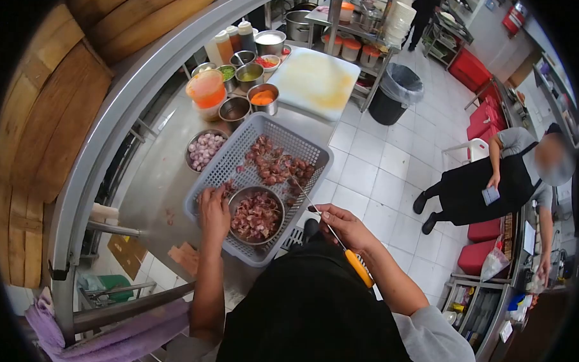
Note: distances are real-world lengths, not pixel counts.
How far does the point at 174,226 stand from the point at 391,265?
681 mm

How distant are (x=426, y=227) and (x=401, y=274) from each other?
1355 millimetres

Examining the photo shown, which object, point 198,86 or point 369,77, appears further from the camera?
point 369,77

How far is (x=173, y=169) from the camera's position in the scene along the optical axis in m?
0.662

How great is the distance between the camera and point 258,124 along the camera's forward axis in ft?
2.105

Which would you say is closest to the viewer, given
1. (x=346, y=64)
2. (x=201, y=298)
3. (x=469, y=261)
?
(x=201, y=298)

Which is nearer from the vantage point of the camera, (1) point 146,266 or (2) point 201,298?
(2) point 201,298

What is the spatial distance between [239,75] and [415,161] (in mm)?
1620

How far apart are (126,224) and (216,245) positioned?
530mm

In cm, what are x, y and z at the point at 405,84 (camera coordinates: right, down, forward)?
(96.7, -82.4, 128.3)

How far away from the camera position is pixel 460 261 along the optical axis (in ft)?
3.690

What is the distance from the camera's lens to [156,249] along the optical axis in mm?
564

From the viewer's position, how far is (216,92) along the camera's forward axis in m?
0.620

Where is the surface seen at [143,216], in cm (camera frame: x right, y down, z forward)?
(-56.5, 12.7, 59.5)

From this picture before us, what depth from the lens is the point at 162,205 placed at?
24.29 inches

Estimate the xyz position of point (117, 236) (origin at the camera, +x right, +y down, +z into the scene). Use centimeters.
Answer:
(-159.6, 48.3, 122.1)

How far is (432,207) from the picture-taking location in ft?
4.645

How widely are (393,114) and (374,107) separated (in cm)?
19.5

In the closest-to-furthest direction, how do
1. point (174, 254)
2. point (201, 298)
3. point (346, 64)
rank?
point (201, 298) → point (174, 254) → point (346, 64)

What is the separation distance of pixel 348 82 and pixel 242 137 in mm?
517

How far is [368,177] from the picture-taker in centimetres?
151.3

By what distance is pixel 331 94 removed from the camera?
71.4 centimetres
